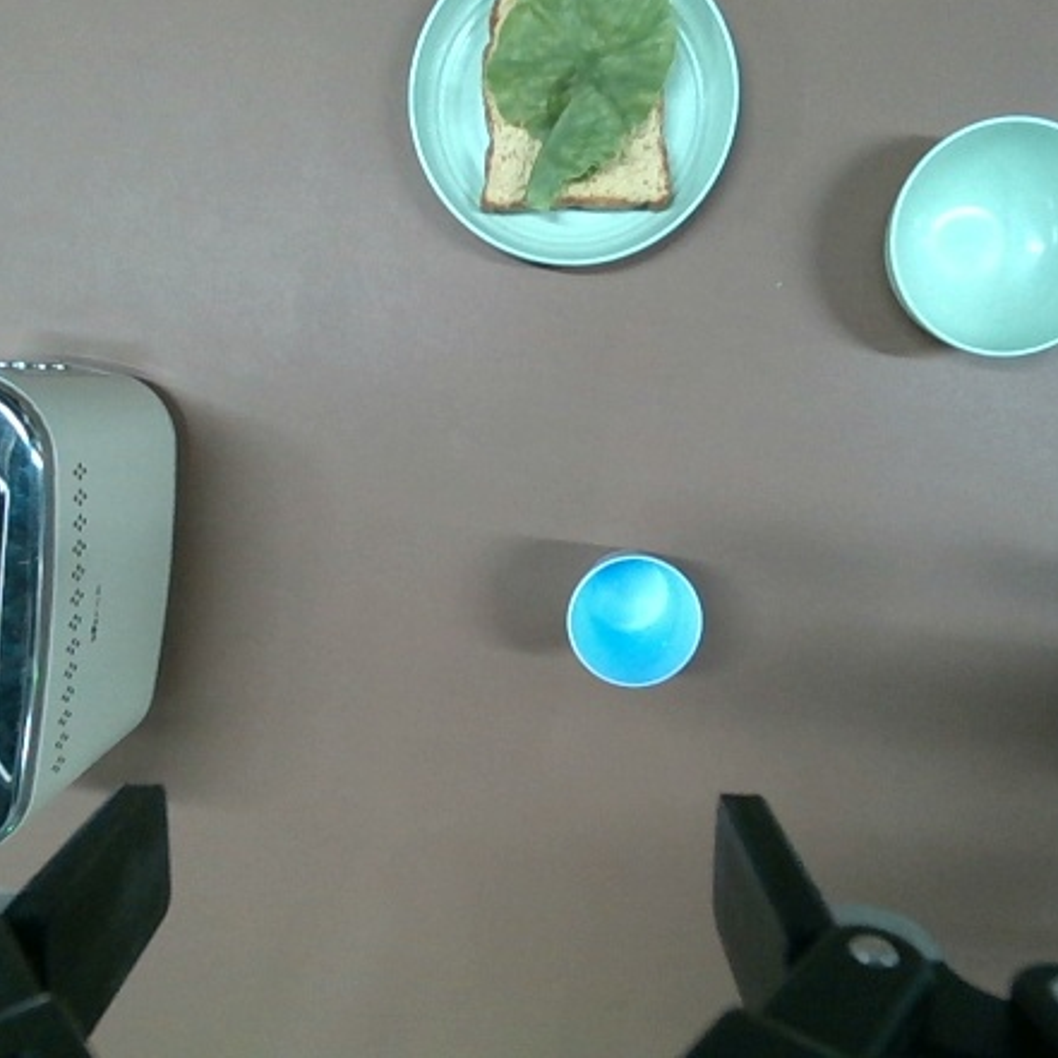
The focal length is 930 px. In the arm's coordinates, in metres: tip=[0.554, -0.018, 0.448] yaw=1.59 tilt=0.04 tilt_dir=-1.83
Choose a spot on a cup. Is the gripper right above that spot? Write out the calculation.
Cup: at (632, 617)
Going straight down, the gripper lands at: (515, 533)
Offset right in the image ≈ 0.075 m
Offset up in the image ≈ -0.053 m
Image right, in the arm's axes = (cos(yaw), sin(yaw)) = (cos(1.59), sin(1.59)) = (-0.019, 1.000)
Image up, in the arm's axes = (-sin(yaw), cos(yaw)) = (-1.000, -0.019)
Move = offset right · image right + offset up · image up = 0.075 · (-0.019, 1.000) + (-0.053) · (-1.000, -0.019) = (0.052, 0.076) m
New position = tip + move = (0.554, -0.018) + (0.052, 0.076) = (0.606, 0.058) m
Length of the move = √(0.052² + 0.076²) = 0.092 m
Lined up (within 0.02 m)? 0.092 ≥ 0.02, so no
